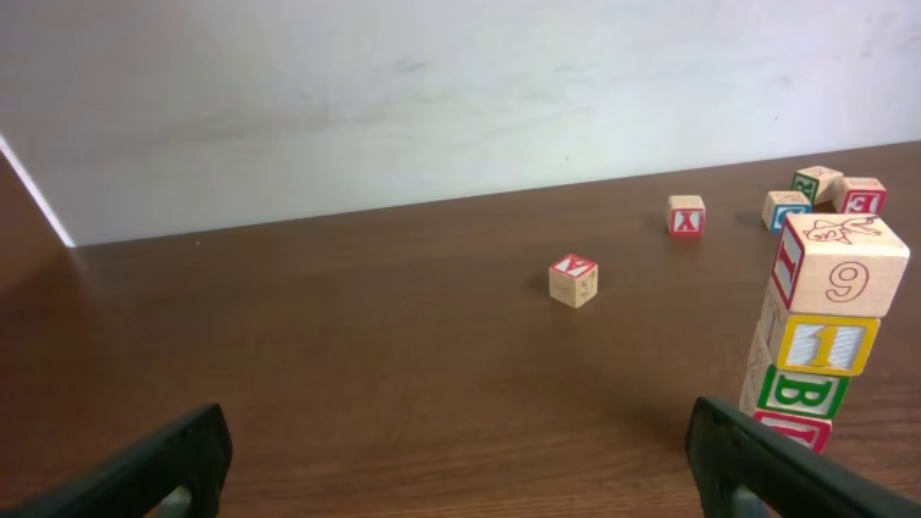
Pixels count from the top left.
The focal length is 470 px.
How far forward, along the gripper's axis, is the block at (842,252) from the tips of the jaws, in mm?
77
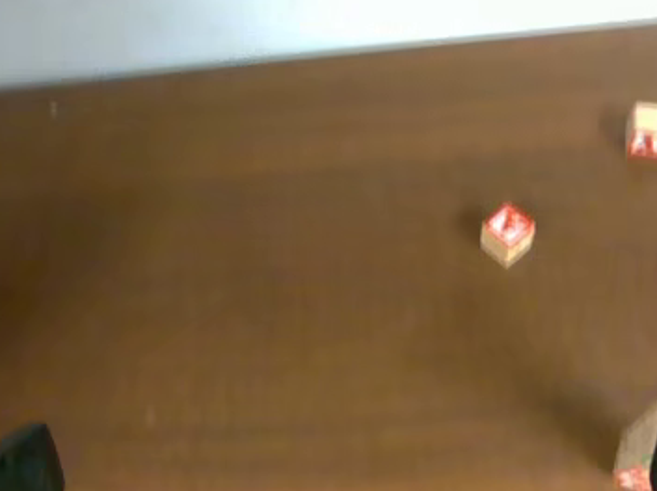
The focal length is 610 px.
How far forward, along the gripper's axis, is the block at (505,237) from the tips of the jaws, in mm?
353
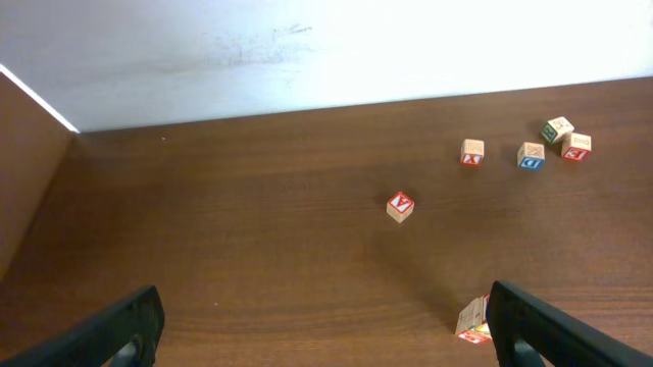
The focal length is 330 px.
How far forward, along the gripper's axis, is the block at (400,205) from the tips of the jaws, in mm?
369
